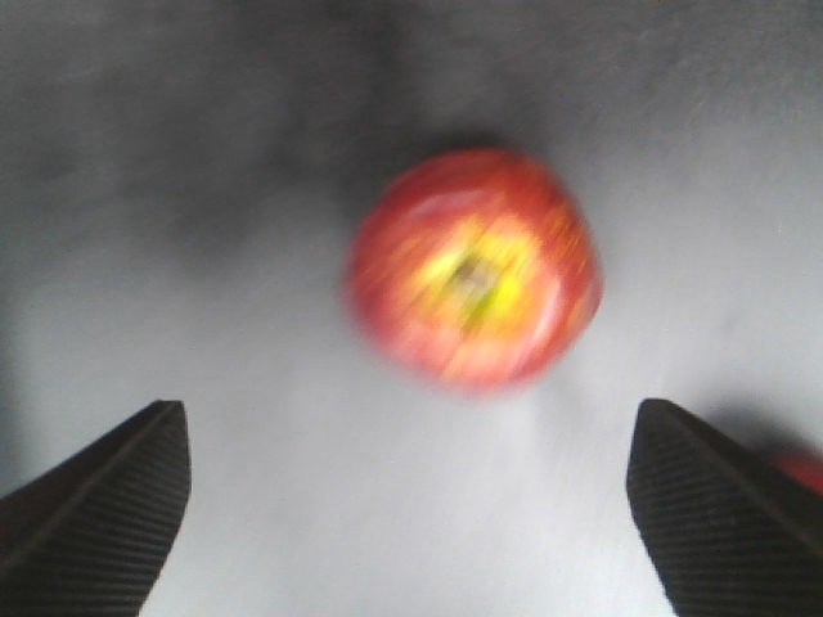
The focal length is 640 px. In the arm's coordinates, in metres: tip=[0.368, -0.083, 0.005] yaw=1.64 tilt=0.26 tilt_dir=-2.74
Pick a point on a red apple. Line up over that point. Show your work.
Red apple: at (476, 286)
Spot straight below the gripper: (422, 386)
Error right in the image ≈ 0.012 m
Error up in the image ≈ 0.026 m
Image right, in the arm's axes = (cos(yaw), sin(yaw)) = (cos(1.64), sin(1.64)) = (-0.069, 0.998)
Image up, in the arm's axes = (-sin(yaw), cos(yaw)) = (-0.998, -0.069)
Move = error right × image right + error up × image up = 0.012 × (-0.069, 0.998) + 0.026 × (-0.998, -0.069) = (-0.027, 0.010) m
Target = tip + move = (0.368, -0.083) + (-0.027, 0.010) = (0.341, -0.073) m
Length of the move = √((-0.027)² + 0.010²) = 0.029 m
Already lined up (within 0.02 m)? 0.029 ≥ 0.02, so no
